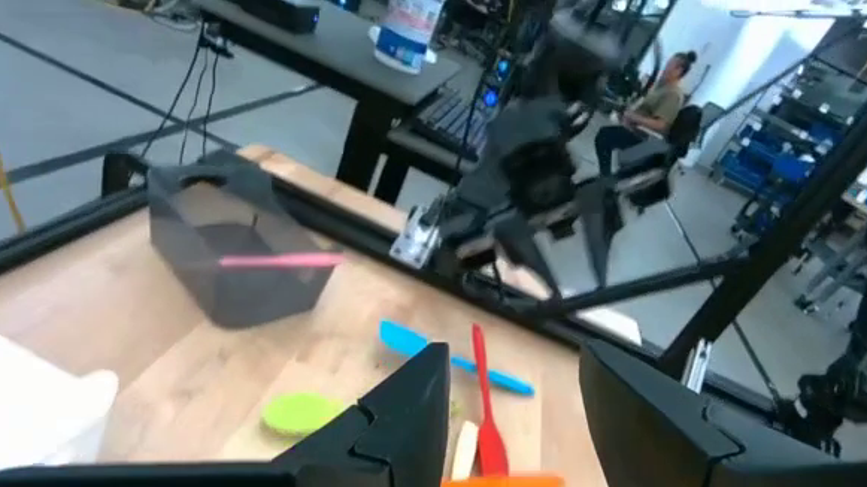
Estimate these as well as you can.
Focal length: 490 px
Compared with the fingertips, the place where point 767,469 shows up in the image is lower.
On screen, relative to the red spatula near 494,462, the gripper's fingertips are higher.
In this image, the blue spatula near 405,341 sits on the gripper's left.
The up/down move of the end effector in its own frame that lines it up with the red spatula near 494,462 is 28.6 centimeters down.
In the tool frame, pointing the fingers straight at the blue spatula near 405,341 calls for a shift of 8.0 centimeters left and 20.1 centimeters down.
